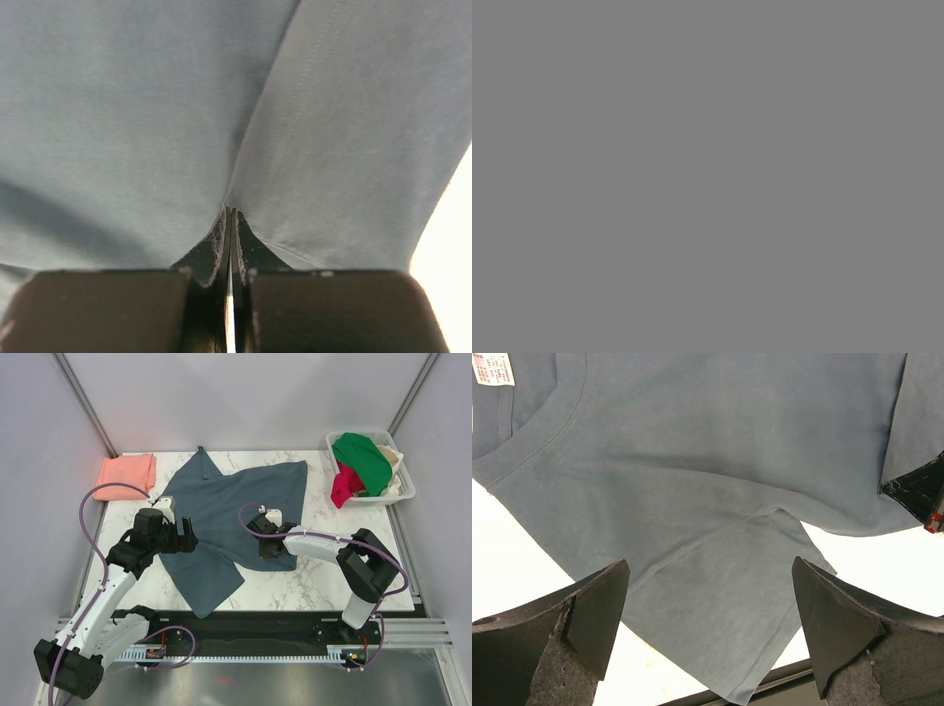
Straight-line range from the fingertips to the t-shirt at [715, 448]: seven inches.
